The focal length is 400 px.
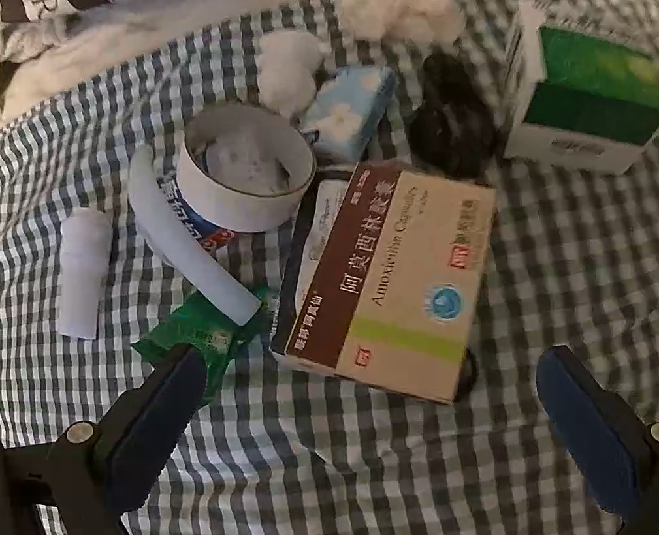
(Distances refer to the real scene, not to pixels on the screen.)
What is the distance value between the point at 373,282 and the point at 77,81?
37.5 cm

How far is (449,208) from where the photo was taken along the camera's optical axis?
189mm

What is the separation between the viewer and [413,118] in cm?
23.4

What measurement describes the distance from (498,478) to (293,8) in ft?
1.191

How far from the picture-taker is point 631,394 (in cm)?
17.1

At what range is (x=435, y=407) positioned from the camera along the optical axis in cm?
19.7

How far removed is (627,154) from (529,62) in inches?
3.36

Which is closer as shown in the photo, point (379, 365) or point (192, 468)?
point (379, 365)

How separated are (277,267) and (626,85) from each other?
21.2cm

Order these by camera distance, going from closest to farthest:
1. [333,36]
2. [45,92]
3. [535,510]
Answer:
[535,510], [333,36], [45,92]

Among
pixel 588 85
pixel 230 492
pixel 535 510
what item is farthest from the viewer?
pixel 230 492

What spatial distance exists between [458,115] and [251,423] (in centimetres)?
21.6

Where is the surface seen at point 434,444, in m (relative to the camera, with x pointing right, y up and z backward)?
(0.053, -0.095, -0.192)

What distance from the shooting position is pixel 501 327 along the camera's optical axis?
0.648ft

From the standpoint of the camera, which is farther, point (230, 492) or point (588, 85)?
point (230, 492)

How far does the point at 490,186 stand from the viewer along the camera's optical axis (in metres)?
0.217

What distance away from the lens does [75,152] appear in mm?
294

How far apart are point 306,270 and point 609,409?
0.154 metres

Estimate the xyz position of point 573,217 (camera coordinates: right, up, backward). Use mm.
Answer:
(140, 27, -200)

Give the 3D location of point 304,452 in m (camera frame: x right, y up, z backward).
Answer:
(-0.016, -0.101, -0.203)

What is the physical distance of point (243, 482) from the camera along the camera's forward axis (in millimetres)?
206

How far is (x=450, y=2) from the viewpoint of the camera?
9.11 inches

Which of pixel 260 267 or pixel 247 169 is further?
pixel 260 267
